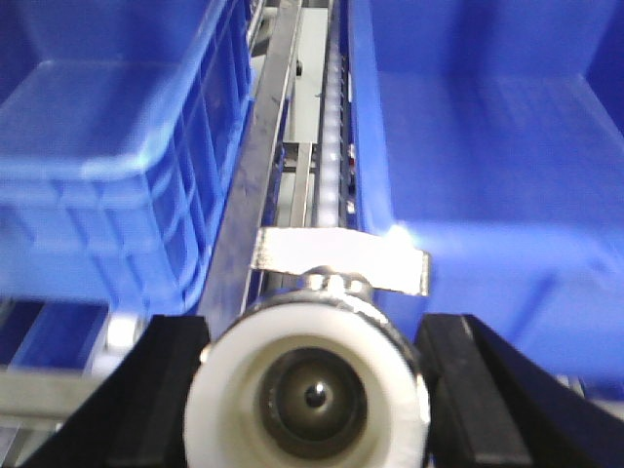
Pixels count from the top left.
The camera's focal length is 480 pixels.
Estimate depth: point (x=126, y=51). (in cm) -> 65.4 centimeters
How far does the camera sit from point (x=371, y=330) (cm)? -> 9.5 centimeters
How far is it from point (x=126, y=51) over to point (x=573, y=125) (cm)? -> 58.1 centimeters
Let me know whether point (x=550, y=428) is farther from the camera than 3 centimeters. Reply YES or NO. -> YES
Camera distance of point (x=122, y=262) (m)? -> 0.360 meters
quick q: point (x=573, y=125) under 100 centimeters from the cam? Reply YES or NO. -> YES
